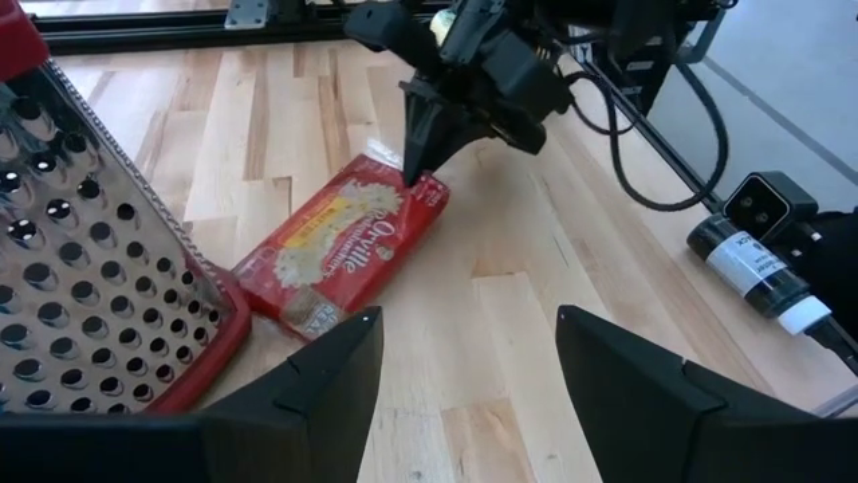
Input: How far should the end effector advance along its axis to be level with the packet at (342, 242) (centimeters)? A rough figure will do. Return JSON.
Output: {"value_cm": 20}
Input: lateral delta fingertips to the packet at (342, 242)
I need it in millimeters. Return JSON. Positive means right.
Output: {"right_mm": -75}
